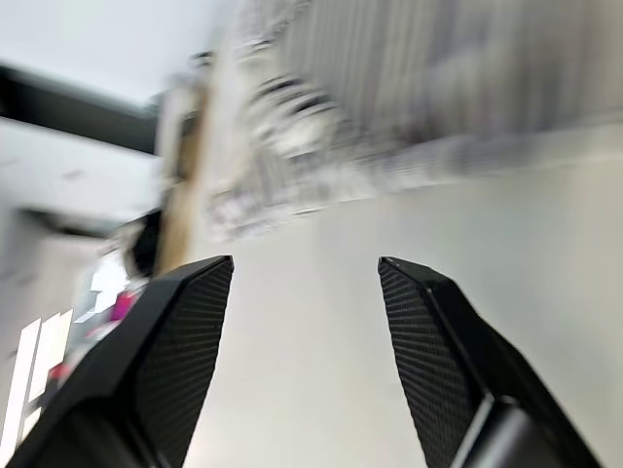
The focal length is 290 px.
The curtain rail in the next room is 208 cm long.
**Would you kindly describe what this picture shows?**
A blurry, tilted view from a gripper with two black ridged fingers shows a pale surface with a crumpled striped grey and white cloth on it, and part of a bright room to the left.

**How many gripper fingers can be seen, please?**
Two

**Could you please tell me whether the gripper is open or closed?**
Open

**What's the distance to the spot @ [410, 87] from the camera position (cm)? Return JSON.**
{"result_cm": 13.5}

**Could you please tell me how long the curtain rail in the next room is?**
208 cm

